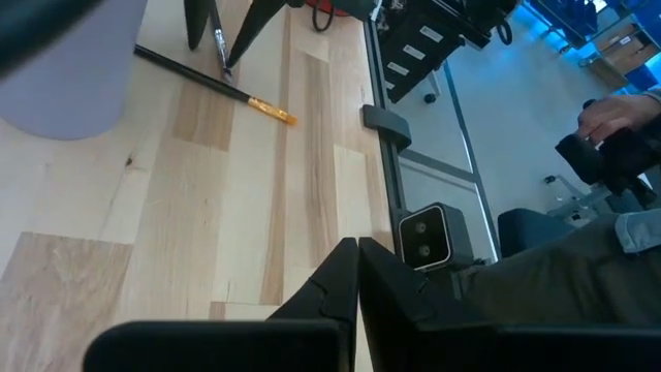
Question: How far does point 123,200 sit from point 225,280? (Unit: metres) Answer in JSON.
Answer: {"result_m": 0.07}

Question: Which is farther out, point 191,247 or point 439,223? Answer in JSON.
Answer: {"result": "point 439,223"}

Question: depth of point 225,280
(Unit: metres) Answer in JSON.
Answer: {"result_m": 0.19}

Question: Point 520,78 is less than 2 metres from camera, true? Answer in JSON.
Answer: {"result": false}

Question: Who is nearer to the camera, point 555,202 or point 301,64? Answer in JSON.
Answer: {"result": "point 301,64"}

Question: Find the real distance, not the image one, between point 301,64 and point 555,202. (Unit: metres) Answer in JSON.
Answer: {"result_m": 2.78}

